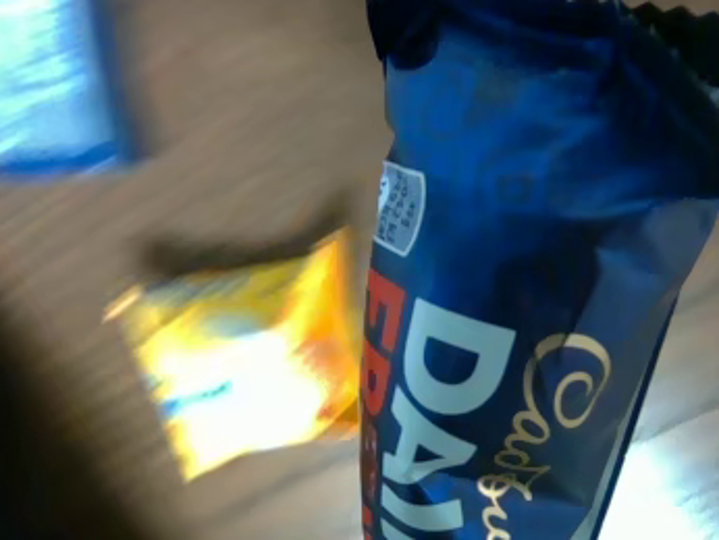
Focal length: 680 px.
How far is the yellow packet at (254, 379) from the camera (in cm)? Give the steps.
Physical span: about 5.2 cm
Edges: (224, 272), (273, 446)
Span in the image = sqrt((273 - 224)^2 + (446 - 272)^2) = 181 px
Distance = focal length * physical span / span in the image = 680 * 5.2 / 181 = 19.5 cm
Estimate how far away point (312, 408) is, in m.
0.186
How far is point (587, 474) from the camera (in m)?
0.064
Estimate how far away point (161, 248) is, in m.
0.209
